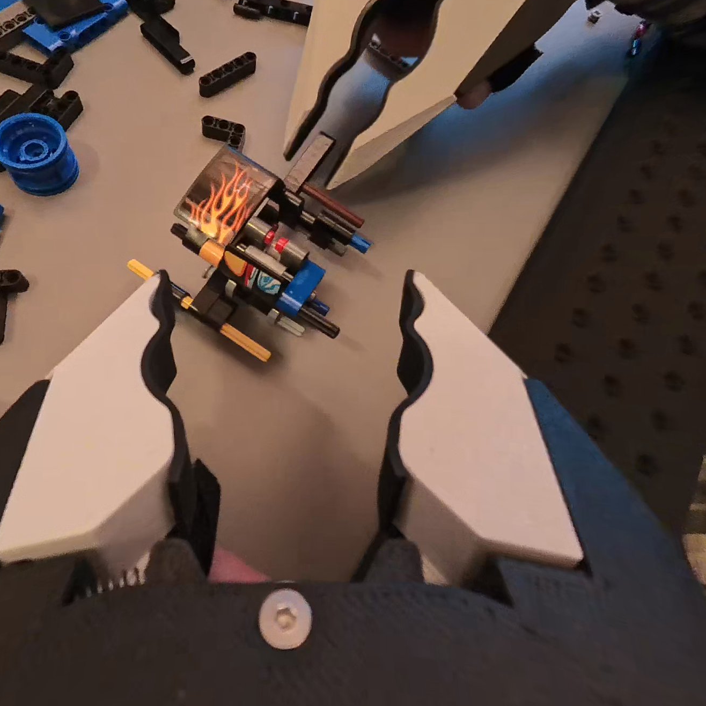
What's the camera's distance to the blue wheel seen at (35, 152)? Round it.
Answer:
17 centimetres
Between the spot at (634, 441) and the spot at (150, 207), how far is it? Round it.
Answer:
24 centimetres
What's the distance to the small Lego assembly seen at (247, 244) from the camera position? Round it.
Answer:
15 centimetres
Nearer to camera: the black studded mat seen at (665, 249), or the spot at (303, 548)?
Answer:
The spot at (303, 548)
